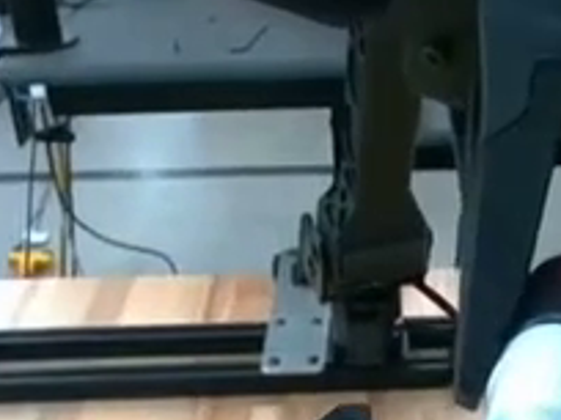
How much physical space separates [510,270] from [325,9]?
0.288ft

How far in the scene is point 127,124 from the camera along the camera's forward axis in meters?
3.538

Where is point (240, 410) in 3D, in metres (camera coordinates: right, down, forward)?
(-0.029, 0.155, 0.696)

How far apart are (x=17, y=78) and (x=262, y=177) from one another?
205.0 cm

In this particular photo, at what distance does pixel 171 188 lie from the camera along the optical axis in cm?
304.0

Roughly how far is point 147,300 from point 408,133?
13.92 inches

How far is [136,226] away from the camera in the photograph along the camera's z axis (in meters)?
2.830

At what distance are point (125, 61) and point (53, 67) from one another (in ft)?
0.241

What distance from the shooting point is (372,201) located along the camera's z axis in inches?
24.04

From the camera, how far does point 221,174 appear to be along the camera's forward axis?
10.160 feet

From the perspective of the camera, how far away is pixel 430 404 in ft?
2.220

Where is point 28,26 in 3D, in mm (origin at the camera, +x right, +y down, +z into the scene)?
(-254, -189, 1019)

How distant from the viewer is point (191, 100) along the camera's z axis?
0.993 meters

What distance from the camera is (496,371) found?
0.382 ft

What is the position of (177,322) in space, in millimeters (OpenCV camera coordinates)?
(-86, 99, 801)

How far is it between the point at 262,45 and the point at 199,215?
185.7 centimetres

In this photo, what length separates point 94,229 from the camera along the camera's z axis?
2.833 m

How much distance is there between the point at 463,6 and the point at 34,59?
92.4cm
